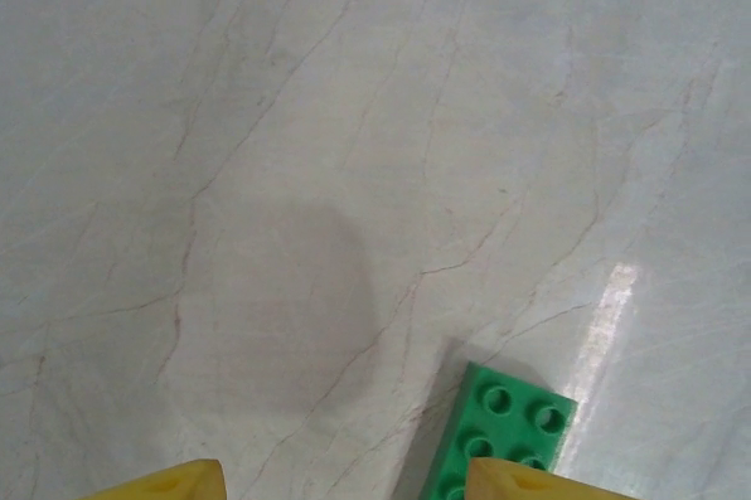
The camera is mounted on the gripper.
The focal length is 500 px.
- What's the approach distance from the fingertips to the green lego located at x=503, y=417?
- 0.051 m
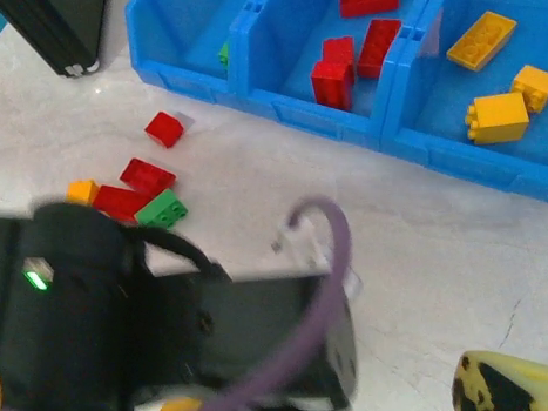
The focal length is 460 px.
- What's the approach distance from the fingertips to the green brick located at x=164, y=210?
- 0.362 m
